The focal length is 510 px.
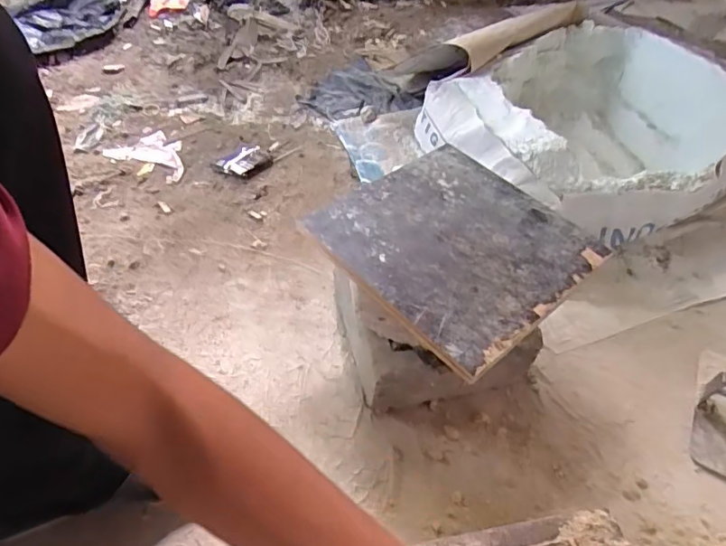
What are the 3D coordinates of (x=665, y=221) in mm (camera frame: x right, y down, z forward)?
(437, -75, 742)

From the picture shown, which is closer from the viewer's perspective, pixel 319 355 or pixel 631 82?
pixel 319 355

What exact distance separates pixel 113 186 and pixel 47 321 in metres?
0.65

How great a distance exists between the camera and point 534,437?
1.941ft

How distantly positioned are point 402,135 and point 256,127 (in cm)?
26.5

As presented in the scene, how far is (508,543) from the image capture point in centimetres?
40.5

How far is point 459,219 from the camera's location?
567 millimetres

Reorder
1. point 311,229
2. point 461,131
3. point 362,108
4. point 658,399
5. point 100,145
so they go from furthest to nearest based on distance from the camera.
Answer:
1. point 362,108
2. point 100,145
3. point 461,131
4. point 658,399
5. point 311,229

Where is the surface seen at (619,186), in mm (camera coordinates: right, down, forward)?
(364, -122, 727)

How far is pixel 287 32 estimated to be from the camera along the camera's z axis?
109.3cm

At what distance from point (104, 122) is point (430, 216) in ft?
2.17

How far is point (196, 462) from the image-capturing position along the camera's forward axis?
0.30 meters

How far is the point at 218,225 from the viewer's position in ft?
2.56

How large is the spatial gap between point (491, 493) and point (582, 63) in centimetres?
80.6

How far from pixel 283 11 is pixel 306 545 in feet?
3.72

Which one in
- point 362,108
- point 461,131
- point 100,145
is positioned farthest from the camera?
point 362,108

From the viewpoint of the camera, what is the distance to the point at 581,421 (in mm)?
606

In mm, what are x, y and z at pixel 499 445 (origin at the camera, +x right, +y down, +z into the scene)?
(155, 195, 582)

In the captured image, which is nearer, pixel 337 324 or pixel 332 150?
pixel 337 324

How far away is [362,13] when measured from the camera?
3.889 ft

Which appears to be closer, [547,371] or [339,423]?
[339,423]

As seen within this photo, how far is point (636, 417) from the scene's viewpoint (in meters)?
0.61

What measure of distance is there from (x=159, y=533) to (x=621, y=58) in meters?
1.14
